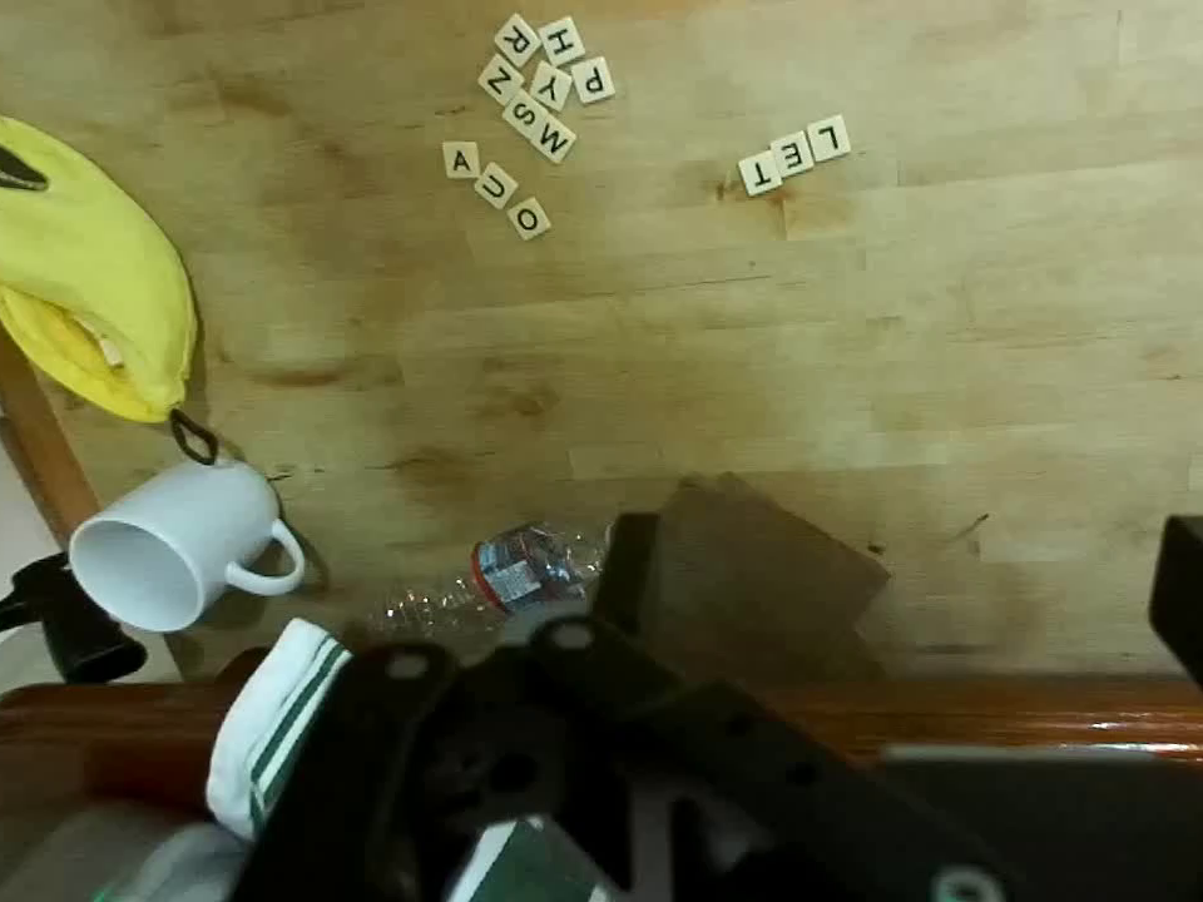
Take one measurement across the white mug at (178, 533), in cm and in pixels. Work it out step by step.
True span ≈ 9.3 cm
Edges: (157, 475), (206, 610)
Apparent span = √((206 − 157)² + (610 − 475)²) = 144 px
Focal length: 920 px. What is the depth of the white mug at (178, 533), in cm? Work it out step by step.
Depth = focal length × true span ÷ apparent span = 920 × 9.3 ÷ 144 = 59.4 cm
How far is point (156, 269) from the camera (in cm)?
53.7
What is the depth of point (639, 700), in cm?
9.7
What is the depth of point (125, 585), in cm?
57.9
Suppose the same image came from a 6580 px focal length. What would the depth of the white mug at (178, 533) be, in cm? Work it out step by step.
Depth = focal length × true span ÷ apparent span = 6580 × 9.3 ÷ 144 = 425.0 cm
